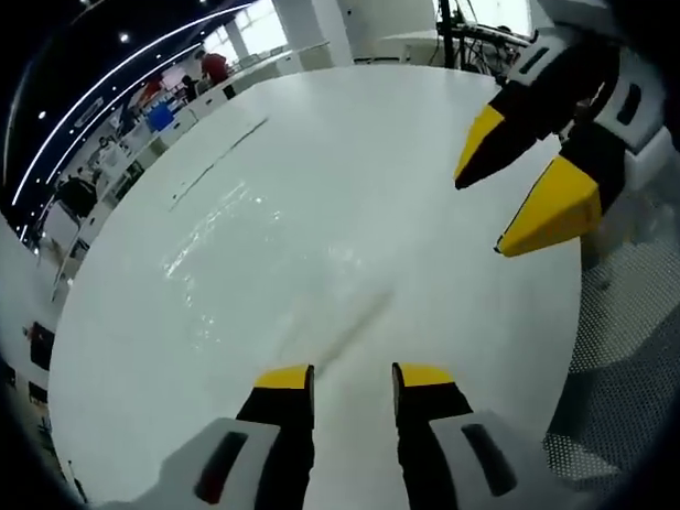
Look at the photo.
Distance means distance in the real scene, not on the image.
Please determine how far apart pixel (159,190) and pixel (218,370) are.
Answer: My estimate is 53.2 centimetres.
Compute the depth of pixel (525,248) in camera coordinates.
Answer: Close to 7.5 centimetres.
Could you check if pixel (218,370) is closer to the camera than 7 centimetres?
Answer: No
whether pixel (461,434) is farther from the viewer than pixel (159,190)
Answer: No
Checking: how far is pixel (414,273) from pixel (525,248)?
Answer: About 10.4 centimetres apart.
